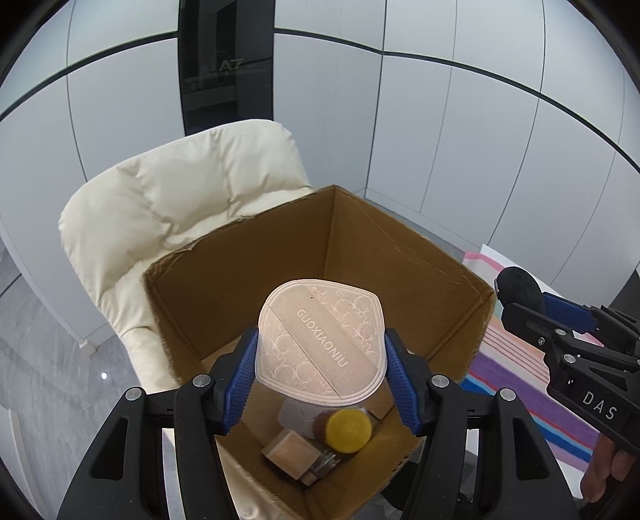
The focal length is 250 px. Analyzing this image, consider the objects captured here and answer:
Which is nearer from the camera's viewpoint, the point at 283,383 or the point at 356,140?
the point at 283,383

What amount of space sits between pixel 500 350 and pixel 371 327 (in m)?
0.418

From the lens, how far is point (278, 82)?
763 mm

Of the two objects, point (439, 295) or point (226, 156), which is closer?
point (439, 295)

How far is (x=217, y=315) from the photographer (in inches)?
13.01

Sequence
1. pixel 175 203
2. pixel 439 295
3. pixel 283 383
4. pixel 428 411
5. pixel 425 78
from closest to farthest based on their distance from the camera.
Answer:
pixel 428 411
pixel 283 383
pixel 439 295
pixel 175 203
pixel 425 78

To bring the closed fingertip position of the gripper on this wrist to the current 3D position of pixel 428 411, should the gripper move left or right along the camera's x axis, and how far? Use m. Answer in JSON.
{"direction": "right", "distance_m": 0.035}

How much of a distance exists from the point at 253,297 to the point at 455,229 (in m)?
1.321

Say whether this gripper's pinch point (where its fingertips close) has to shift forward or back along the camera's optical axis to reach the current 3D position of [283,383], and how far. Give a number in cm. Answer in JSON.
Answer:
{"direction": "back", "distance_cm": 3.1}

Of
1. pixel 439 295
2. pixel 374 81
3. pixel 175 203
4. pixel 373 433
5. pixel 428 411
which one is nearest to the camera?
pixel 428 411

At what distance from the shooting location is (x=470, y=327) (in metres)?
0.246

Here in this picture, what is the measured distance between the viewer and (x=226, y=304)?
0.331 meters

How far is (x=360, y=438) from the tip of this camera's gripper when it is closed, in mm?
193

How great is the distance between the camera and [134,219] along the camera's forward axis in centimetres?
31.1

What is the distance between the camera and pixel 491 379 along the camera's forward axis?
0.312 metres

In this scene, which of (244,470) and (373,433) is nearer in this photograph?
(244,470)

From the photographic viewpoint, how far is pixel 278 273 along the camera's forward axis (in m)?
0.382

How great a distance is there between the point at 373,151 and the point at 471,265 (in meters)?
1.183

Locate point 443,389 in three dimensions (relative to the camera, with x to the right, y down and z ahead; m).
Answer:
(0.042, 0.040, 0.067)

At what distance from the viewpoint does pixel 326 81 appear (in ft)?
2.952

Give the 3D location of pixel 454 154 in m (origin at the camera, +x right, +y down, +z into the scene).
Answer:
(0.730, -0.619, 1.056)

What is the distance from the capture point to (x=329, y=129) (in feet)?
3.623

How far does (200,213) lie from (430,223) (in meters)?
1.352

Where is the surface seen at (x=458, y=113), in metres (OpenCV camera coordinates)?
(0.719, -0.798, 0.909)

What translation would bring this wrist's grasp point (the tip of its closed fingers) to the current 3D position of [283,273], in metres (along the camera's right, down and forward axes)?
(-0.055, -0.030, 0.259)

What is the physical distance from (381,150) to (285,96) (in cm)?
77.5

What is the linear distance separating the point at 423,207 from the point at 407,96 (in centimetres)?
68.6
